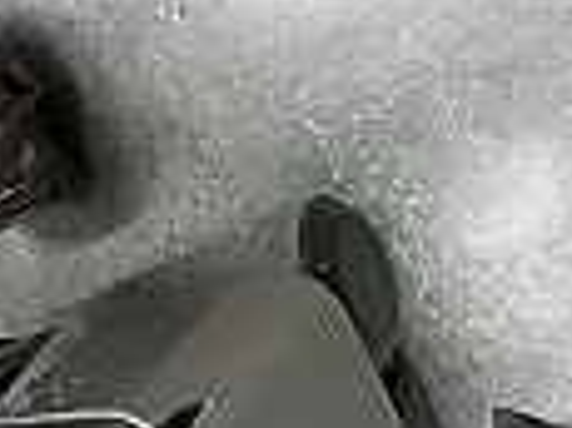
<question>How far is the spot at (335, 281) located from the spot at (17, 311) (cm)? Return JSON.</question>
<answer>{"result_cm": 59.8}</answer>
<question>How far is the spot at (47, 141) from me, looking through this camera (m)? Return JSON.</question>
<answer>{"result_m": 0.445}</answer>
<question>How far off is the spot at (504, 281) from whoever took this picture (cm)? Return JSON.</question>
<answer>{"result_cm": 35.5}</answer>
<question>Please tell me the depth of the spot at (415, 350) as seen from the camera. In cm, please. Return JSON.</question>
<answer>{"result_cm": 40.6}</answer>
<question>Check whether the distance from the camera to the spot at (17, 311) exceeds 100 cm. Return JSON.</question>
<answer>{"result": false}</answer>
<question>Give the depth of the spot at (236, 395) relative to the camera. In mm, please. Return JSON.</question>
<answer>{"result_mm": 184}</answer>
